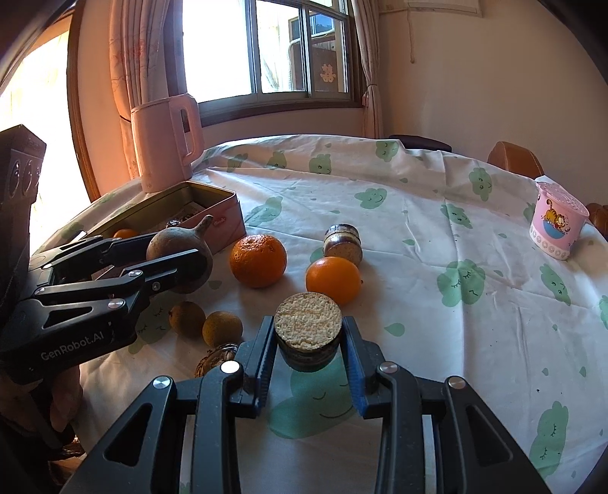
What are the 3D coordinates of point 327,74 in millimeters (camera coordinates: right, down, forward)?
(191, -1699, 1605)

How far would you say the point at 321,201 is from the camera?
308 mm

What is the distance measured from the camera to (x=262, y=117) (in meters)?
1.288

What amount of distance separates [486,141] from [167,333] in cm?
256.0

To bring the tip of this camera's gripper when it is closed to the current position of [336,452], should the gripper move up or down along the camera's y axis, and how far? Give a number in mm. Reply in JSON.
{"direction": "down", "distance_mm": 59}

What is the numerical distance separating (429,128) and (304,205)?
2387 mm

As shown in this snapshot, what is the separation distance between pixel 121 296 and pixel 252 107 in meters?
1.510

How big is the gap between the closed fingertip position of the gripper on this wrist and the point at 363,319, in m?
0.047

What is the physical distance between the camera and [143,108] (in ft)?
1.058

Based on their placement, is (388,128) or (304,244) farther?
(388,128)

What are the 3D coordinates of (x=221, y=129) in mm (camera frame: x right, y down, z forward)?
(-498, -771, 1141)

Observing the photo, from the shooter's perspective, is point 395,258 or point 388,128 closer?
point 395,258

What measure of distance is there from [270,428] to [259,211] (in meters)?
0.253

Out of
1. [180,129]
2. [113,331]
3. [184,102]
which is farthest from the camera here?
[180,129]

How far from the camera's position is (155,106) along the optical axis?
0.333 m

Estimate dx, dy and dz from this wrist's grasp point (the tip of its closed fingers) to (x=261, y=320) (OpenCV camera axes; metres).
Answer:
(-0.033, 0.005, 0.031)

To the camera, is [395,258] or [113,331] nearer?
[113,331]

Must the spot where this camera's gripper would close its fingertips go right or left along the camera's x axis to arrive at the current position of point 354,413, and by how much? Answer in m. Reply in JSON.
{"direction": "right", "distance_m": 0.025}

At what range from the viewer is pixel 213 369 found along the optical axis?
0.073m

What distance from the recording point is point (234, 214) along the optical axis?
0.768 feet

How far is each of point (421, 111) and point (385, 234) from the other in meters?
2.432

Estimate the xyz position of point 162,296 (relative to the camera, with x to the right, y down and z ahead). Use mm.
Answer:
(-131, 31, 182)

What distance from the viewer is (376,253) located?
212 mm

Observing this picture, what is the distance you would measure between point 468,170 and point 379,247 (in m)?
0.258

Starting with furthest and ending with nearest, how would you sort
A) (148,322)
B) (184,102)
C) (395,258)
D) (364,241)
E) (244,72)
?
(244,72) → (184,102) → (364,241) → (395,258) → (148,322)

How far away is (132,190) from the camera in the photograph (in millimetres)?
449

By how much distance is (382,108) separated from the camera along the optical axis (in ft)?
6.728
